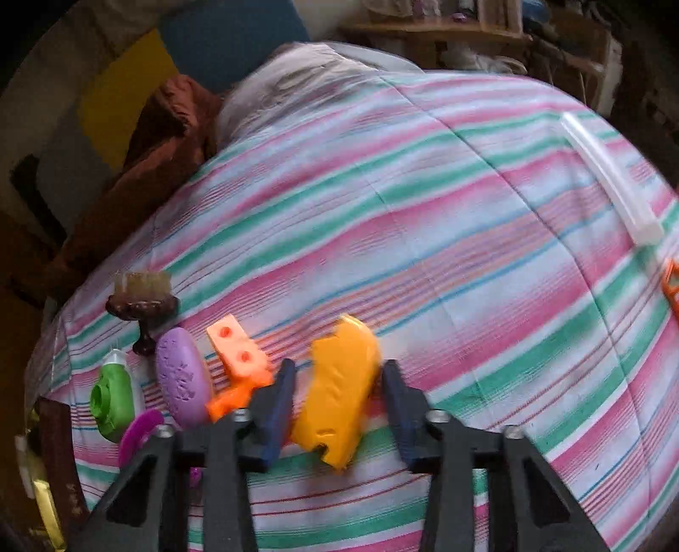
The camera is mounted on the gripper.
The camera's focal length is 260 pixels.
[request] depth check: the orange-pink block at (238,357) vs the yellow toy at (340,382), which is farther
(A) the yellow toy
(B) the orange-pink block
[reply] B
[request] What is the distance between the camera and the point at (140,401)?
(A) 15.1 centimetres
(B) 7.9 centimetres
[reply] A
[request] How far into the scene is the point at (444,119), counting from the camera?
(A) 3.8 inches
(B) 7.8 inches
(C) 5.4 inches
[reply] B
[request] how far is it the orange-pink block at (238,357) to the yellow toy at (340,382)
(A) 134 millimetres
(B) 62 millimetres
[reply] B
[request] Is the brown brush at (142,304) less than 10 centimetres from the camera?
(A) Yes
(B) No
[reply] B
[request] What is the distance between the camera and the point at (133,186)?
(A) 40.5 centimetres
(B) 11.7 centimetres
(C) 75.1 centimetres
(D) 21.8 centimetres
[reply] D
